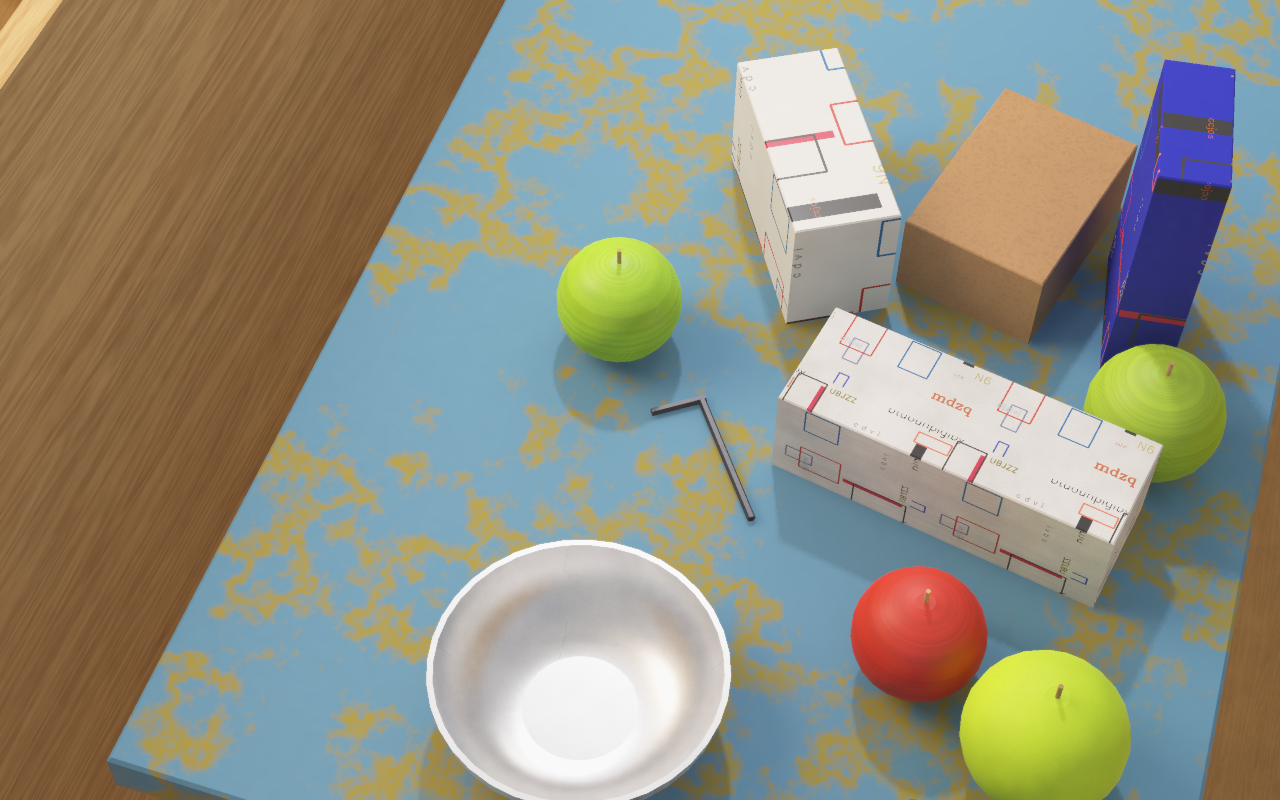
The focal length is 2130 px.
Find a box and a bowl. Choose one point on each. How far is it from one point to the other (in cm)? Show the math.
Box: pixel (814, 185), depth ≈ 118.3 cm
Bowl: pixel (578, 673), depth ≈ 108.8 cm
Offset in the image plane ≈ 28.9 cm
Depth offset = 118.3 − 108.8 = 9.5 cm
Total distance = √(offset in the image plane² + depth offset²) = √(28.9² + 9.5²) = 30.4 cm
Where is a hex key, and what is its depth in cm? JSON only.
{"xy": [718, 443], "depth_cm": 117.4}
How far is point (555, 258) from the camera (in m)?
1.258
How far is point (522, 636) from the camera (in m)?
1.095
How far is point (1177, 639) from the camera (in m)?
1.107
